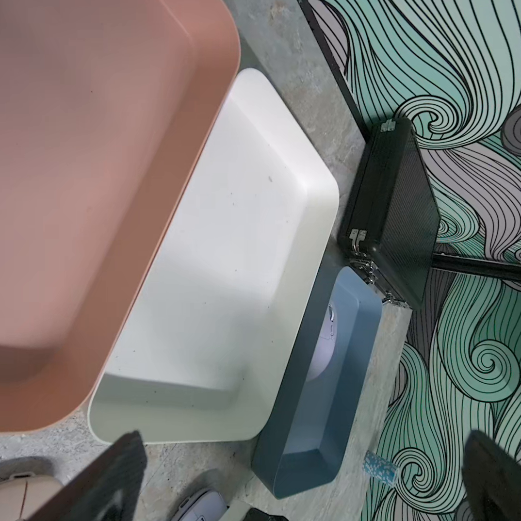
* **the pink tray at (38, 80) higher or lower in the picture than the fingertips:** higher
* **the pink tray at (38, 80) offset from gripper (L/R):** 14.6cm to the left
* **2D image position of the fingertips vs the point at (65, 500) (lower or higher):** higher
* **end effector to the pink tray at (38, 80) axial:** 14.0cm
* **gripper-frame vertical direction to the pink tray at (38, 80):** up
